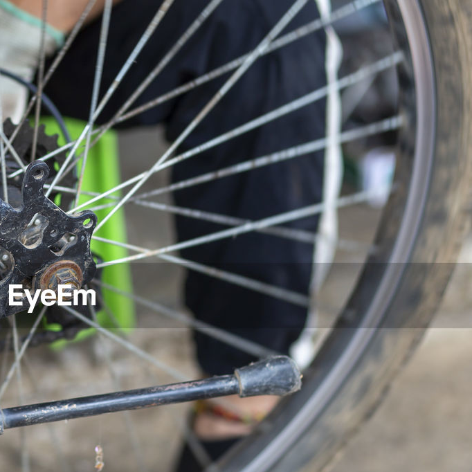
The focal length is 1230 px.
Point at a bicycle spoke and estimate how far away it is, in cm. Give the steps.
Location: (260, 120)
Endpoints: (75, 208), (401, 57)
Size in pixels = √((401 - 75)² + (208 - 57)²) = 359 px
Physical size ≈ 25.1 cm
Distance = focal length × physical size / size in pixels = 1230 × 25.1 / 359 = 86.0 cm
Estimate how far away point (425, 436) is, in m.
1.085
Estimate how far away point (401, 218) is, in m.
0.830
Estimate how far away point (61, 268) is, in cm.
71.3
